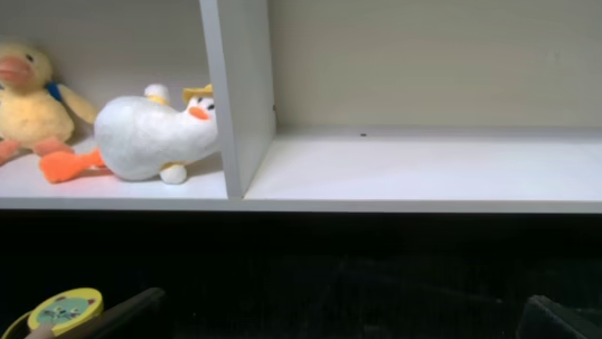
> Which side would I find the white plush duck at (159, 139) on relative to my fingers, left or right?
left
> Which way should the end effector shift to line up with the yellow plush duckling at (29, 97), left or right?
left
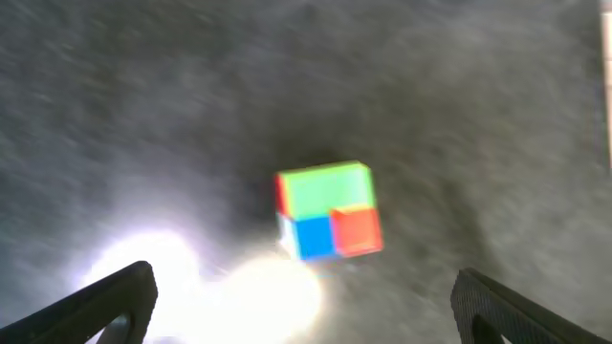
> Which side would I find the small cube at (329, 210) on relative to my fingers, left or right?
right
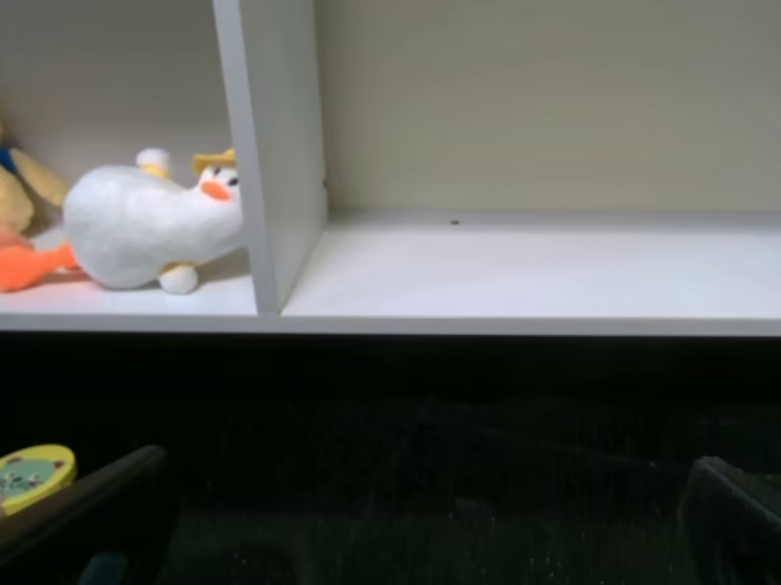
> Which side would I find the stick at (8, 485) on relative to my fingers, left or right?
left
